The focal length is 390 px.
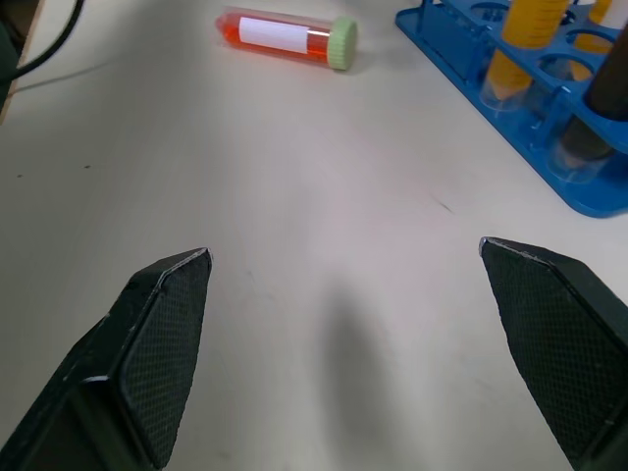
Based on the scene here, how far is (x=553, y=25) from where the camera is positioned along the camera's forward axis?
0.236 metres

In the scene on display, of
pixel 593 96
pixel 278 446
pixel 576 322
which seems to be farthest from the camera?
pixel 593 96

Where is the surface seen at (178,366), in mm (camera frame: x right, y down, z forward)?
(-25, 25, 75)

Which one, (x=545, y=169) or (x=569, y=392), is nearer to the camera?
(x=569, y=392)

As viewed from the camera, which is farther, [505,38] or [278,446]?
[505,38]

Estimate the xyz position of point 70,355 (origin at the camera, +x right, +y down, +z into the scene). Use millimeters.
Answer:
(-36, 18, 58)

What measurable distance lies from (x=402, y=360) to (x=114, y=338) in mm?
126

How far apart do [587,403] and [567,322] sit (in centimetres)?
1.3

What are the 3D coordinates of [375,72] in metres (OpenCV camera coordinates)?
(0.053, -0.128, 0.300)

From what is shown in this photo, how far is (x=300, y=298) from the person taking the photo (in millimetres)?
178

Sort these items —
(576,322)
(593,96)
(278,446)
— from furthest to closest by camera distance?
(593,96) → (278,446) → (576,322)

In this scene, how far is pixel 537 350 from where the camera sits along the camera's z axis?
0.252 feet

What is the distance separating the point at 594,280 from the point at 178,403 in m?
0.080

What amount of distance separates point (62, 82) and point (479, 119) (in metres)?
0.300

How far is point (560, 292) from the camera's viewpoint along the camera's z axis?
70mm

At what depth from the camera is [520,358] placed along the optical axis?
0.084 metres

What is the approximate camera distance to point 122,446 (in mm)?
60

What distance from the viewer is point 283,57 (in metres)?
0.305

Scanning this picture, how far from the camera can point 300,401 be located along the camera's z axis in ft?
0.494

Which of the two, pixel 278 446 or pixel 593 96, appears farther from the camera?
pixel 593 96

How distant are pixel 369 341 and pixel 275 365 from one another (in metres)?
0.041

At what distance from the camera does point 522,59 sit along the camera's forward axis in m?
0.236
